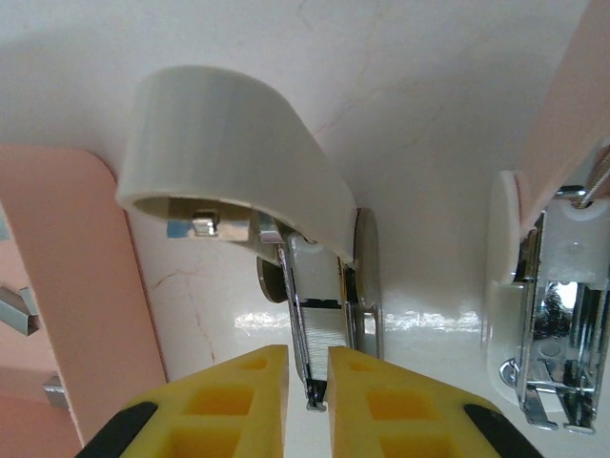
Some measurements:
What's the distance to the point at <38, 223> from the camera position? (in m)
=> around 0.097 meters
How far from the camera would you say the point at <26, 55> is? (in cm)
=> around 12.8 centimeters
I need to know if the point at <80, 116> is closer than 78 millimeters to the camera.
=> no
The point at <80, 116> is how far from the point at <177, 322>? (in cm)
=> around 8.1 centimeters
